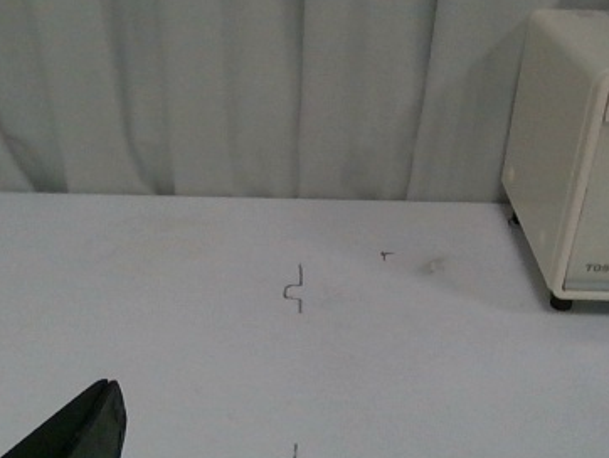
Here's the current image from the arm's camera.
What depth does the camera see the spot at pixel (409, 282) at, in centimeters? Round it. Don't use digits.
fifty-eight centimetres
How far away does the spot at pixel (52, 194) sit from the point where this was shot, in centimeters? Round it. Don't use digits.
seventy-two centimetres
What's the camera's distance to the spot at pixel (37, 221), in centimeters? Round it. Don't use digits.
sixty-seven centimetres
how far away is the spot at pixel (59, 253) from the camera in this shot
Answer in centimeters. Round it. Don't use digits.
sixty-two centimetres
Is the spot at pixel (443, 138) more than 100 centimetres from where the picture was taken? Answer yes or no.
no
